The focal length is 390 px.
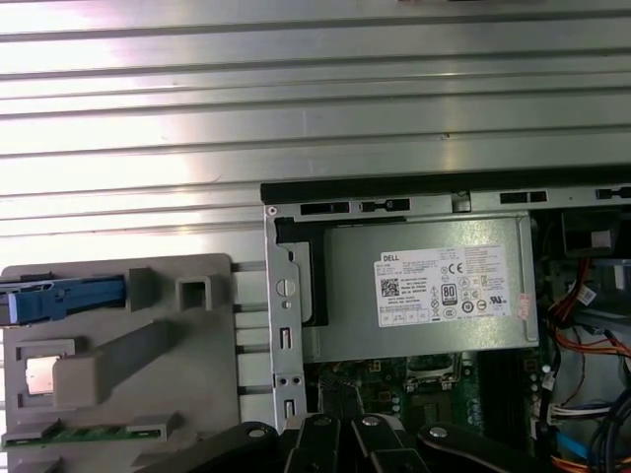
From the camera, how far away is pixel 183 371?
14.51 inches

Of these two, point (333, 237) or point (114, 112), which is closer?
point (333, 237)

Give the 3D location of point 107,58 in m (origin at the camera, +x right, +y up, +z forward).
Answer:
(-0.205, 0.180, 0.381)

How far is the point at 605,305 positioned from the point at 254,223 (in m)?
0.33

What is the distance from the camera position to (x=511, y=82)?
1.283 ft

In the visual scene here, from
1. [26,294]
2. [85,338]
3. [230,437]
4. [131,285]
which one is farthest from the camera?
[85,338]

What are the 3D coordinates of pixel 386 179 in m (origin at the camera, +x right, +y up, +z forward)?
(0.039, 0.034, 0.215)

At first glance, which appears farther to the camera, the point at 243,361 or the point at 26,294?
the point at 243,361

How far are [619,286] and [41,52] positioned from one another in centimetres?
61.0

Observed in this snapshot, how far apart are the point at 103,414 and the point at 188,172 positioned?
24.3cm

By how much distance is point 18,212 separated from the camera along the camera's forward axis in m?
0.38

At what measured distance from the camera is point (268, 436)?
0.10 meters

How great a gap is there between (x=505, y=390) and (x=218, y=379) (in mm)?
269

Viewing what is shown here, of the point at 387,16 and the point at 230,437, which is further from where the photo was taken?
the point at 387,16

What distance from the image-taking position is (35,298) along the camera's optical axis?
223 millimetres

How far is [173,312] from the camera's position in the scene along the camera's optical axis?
370mm

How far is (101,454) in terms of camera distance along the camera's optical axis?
0.36 meters

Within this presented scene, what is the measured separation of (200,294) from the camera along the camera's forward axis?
358 mm

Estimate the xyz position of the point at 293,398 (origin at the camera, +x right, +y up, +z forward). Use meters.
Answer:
(-0.012, -0.083, 0.205)

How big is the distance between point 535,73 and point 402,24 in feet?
0.47

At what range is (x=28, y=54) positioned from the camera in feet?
1.25

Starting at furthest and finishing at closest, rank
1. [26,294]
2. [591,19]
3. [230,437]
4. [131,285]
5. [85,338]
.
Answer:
[591,19] > [85,338] > [131,285] > [26,294] > [230,437]

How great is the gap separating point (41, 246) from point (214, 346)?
19.4 centimetres
